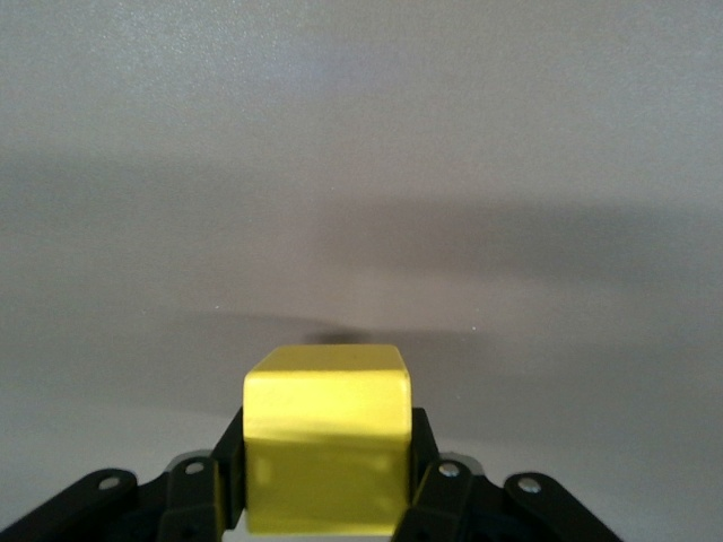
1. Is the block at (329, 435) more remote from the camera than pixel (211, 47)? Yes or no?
no
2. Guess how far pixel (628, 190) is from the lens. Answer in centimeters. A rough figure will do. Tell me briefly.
In camera coordinates, pixel (628, 190) has a depth of 17 centimeters.
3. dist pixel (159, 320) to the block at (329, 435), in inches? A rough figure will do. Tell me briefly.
Between pixel (159, 320) and the block at (329, 435), the distance is 4 inches.
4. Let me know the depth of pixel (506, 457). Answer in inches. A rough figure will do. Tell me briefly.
Pixel (506, 457) has a depth from the camera of 8 inches.
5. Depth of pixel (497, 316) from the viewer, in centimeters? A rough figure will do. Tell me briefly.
Along the camera's viewing axis, pixel (497, 316) is 19 centimeters out.
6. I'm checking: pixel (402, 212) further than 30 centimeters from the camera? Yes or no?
no
